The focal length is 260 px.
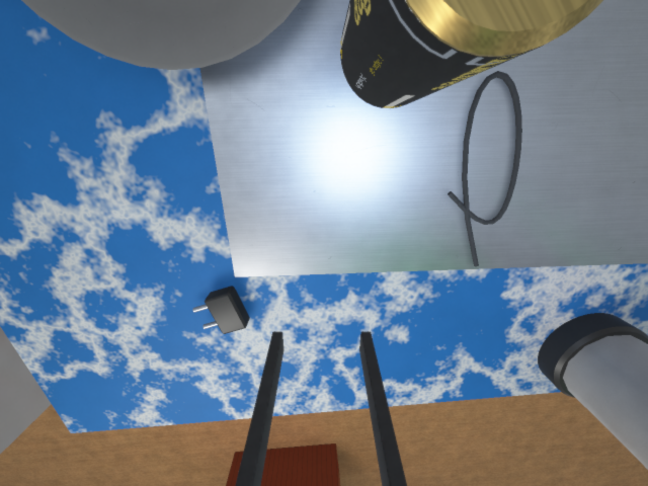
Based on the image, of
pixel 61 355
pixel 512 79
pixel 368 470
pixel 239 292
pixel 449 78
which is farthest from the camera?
pixel 368 470

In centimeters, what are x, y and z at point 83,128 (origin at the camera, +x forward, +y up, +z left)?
(18.2, 8.1, 16.9)

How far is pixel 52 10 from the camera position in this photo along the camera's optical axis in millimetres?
139

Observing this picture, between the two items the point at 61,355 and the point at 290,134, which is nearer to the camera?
the point at 290,134

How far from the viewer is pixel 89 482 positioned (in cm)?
145.3

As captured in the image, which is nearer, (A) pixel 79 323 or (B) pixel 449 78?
(B) pixel 449 78

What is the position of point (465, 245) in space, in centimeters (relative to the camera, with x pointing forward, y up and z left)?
(21.8, -0.2, -11.9)

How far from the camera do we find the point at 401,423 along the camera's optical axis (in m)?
1.341

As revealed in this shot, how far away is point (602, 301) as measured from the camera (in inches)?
9.68

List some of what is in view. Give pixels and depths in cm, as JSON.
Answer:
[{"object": "charger", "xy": [225, 310], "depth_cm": 22.1}, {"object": "can", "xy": [442, 42], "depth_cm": 6.9}]

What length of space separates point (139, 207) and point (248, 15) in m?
0.154

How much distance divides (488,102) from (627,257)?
0.631 ft

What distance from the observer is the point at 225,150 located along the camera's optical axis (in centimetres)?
18.7

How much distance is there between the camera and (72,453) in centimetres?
136.0

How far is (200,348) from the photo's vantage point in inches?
10.01

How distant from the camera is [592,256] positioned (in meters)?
0.225

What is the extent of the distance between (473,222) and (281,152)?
162 mm

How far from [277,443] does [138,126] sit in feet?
5.442
